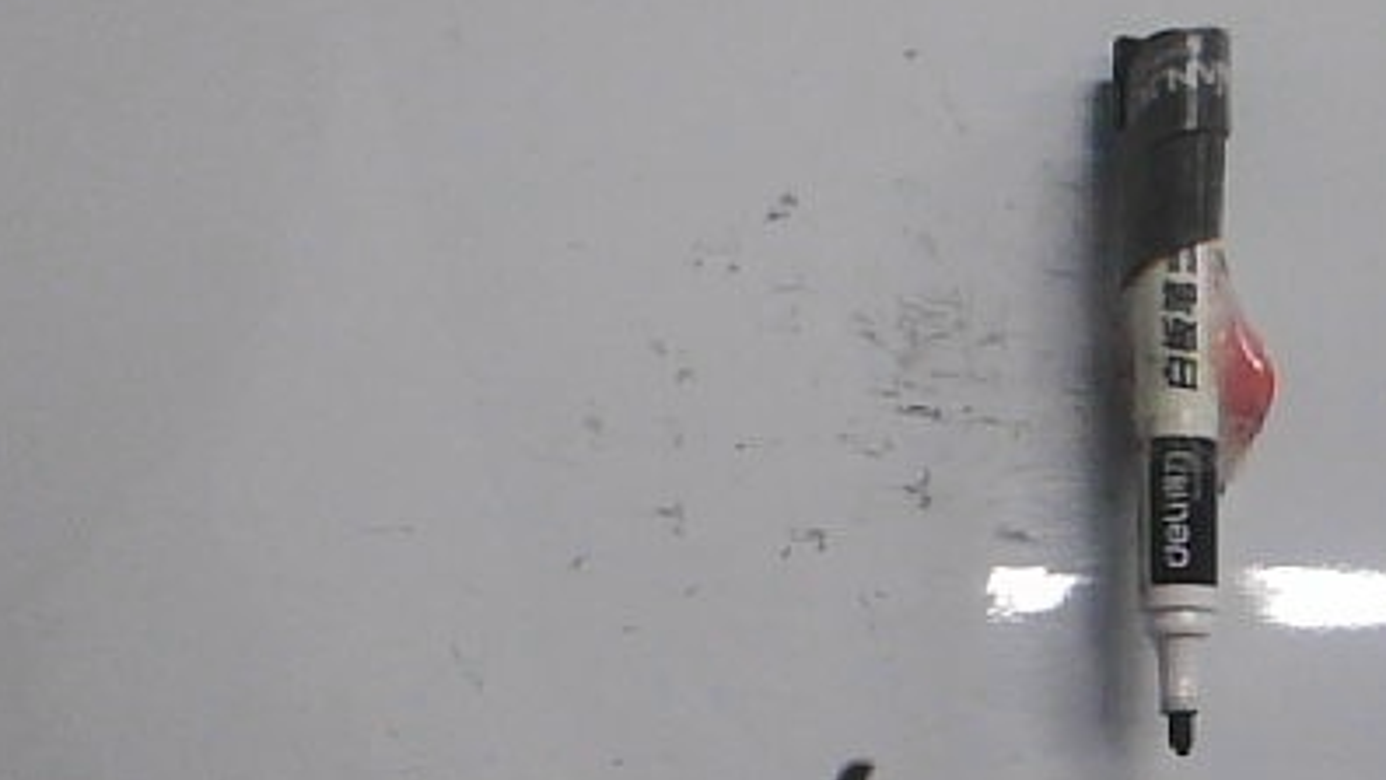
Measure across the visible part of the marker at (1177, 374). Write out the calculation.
Real span ≈ 13.6 cm
Edges: (1169, 33), (1187, 750)
Apparent span = √((1187 − 1169)² + (750 − 33)²) = 717 px
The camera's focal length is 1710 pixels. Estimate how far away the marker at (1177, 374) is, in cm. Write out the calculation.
Distance from the camera = focal length × real span ÷ apparent span = 1710 × 13.6 ÷ 717 = 32.4 cm
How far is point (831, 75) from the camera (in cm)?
35.0
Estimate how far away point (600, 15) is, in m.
0.35
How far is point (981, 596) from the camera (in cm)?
34.2
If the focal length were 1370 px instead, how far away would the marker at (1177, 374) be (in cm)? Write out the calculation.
Distance from the camera = focal length × real span ÷ apparent span = 1370 × 13.6 ÷ 717 = 26.0 cm
